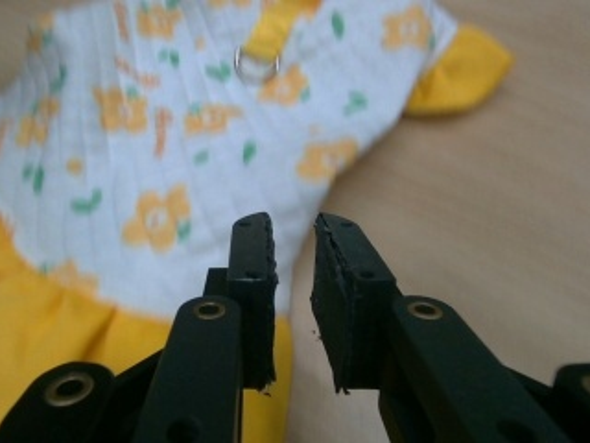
1. Guess how far the dress at (142,139) is from the lens.
Approximately 0.185m.
2. For this image, determine the depth of the surface at (478,135).
Approximately 0.204m.
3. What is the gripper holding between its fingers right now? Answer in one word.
Nothing
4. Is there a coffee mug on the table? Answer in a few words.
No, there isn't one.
5. At what distance from the camera does the surface at (517,106) appear?
Approximately 0.216m.
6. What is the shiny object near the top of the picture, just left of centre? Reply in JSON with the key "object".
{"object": "metal D-ring"}
